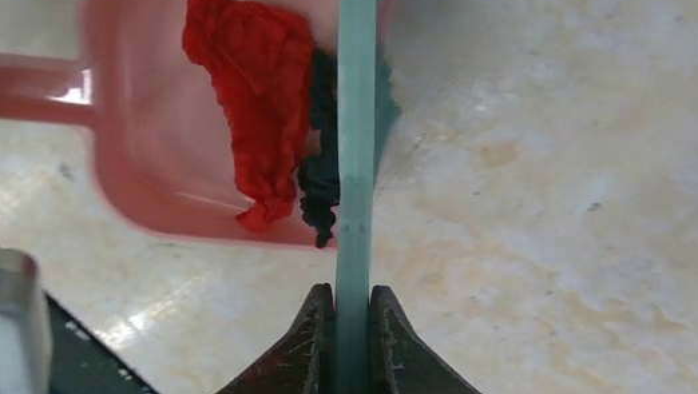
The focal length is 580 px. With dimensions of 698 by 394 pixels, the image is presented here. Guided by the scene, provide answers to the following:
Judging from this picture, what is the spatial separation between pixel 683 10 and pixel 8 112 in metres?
0.286

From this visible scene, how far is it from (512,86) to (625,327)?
0.513ft

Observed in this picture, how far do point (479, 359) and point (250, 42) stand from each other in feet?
0.725

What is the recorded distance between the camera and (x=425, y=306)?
0.327 m

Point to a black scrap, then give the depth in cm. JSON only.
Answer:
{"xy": [318, 162], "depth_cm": 27.2}

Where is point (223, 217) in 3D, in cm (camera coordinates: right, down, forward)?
(-6.5, 1.1, 30.5)

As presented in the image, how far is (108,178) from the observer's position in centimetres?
27.8

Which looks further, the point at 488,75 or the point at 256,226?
the point at 256,226

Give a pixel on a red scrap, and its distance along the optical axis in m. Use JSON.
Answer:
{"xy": [254, 95], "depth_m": 0.260}

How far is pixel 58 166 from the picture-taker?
321mm

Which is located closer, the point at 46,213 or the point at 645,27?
the point at 645,27

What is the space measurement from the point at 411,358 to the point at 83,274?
309 mm

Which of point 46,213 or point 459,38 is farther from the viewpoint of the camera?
point 46,213

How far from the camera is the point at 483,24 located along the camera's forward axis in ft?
0.831

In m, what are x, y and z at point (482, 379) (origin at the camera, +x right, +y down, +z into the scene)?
(0.082, 0.112, 0.347)

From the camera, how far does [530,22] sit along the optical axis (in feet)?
0.820

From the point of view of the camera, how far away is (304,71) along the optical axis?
26.0 cm

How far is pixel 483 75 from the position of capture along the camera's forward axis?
0.864 feet

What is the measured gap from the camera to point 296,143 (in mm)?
270
